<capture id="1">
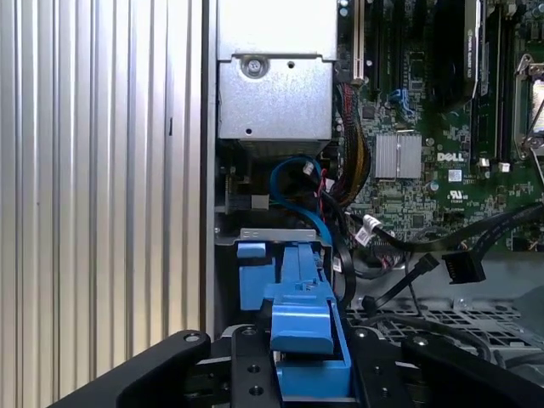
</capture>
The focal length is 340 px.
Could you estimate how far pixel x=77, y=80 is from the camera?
It's 351mm away.
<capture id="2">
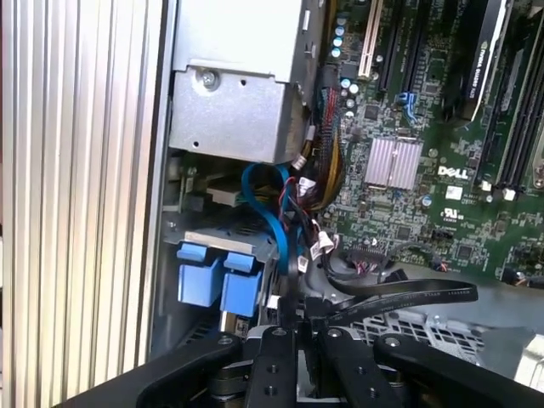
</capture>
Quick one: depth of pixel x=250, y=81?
Estimated at 180mm.
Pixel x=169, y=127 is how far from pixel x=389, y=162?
Roughly 199mm in a straight line.
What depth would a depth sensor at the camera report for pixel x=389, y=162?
Pixel x=389, y=162 sits about 303mm away.
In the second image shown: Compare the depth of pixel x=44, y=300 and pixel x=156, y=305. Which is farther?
I'd go with pixel x=44, y=300.
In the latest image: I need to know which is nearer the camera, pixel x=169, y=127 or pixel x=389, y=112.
I'd say pixel x=169, y=127.
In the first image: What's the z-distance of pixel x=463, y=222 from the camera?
Its depth is about 331mm.
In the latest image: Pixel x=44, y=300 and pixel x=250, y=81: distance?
Around 421mm.
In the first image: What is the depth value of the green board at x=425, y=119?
Roughly 326mm.
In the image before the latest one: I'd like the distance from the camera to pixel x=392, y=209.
I'd estimate 330mm.
